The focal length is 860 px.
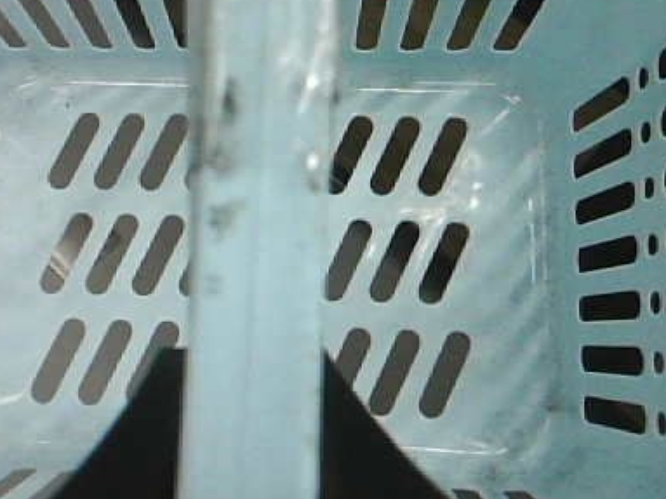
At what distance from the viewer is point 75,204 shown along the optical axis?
328mm

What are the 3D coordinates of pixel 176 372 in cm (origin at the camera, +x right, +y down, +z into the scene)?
(-1.9, 1.5, 10.4)

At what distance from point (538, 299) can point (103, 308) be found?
0.166 meters

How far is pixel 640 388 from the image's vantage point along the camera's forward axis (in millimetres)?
271

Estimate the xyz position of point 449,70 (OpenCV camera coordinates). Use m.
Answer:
(0.044, -0.067, 0.327)

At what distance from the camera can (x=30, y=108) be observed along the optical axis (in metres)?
0.326

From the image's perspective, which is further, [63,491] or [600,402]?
[600,402]

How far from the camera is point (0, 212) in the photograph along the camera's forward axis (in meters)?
0.322

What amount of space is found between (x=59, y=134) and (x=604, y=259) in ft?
0.668

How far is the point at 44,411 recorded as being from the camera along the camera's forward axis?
0.327 m

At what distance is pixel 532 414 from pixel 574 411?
0.016 metres

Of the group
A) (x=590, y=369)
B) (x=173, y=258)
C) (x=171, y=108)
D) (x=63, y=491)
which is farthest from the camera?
(x=171, y=108)

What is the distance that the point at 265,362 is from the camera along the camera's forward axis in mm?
78

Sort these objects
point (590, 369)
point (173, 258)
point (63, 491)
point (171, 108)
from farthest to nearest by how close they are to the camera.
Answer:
point (171, 108) > point (590, 369) > point (173, 258) > point (63, 491)

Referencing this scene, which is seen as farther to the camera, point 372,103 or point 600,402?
point 372,103

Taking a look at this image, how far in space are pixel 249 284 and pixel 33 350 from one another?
0.279 meters

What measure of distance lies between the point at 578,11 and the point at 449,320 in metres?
0.120

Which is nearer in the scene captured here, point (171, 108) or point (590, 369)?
point (590, 369)

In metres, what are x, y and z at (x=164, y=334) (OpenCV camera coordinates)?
(-0.054, 0.027, 0.272)

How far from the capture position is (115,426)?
0.303 feet

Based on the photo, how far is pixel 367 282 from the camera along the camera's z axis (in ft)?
0.961

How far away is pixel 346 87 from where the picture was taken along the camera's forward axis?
341 millimetres
